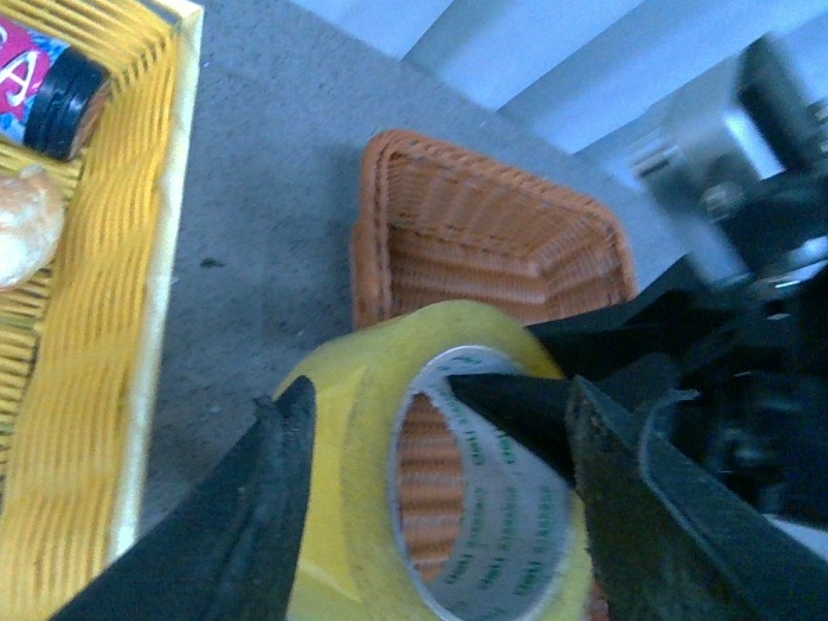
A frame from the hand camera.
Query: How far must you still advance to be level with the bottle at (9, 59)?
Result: Close to 6 inches.
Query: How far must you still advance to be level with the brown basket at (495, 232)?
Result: Close to 12 inches.
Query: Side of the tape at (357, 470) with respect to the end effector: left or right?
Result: Confirmed: left.
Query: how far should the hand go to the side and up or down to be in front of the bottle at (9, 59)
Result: Shift 6 inches left and 2 inches up.
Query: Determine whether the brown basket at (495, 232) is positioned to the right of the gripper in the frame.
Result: yes
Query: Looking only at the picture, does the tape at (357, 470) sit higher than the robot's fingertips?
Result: No.
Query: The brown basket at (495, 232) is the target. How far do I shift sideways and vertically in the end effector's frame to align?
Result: Go 3 inches right and 4 inches down.
